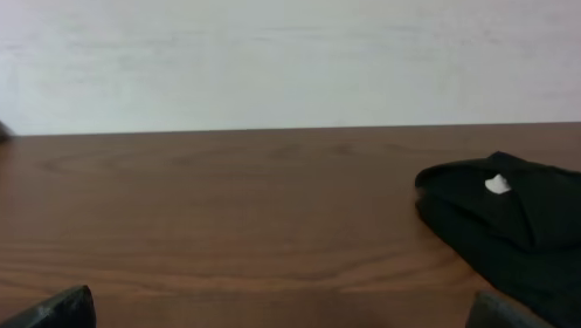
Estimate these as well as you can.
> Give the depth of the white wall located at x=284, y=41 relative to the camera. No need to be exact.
Around 55 cm.
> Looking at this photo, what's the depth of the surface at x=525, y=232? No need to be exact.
Around 30 cm.
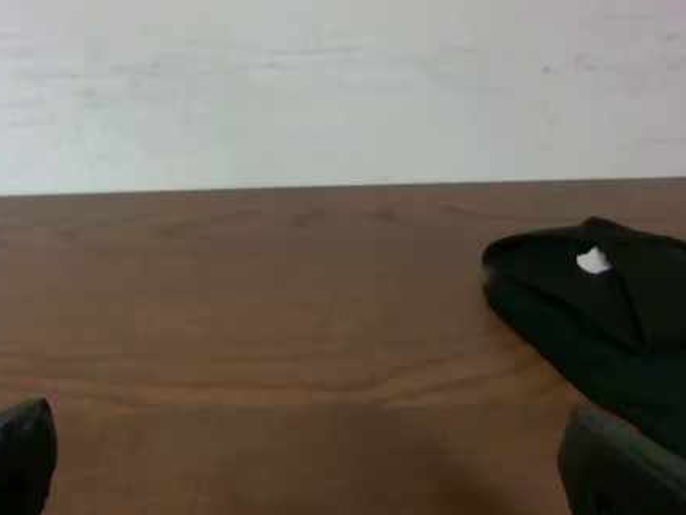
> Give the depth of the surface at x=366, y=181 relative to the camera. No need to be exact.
Around 61 cm.
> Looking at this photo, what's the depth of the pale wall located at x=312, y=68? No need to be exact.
Around 54 cm.
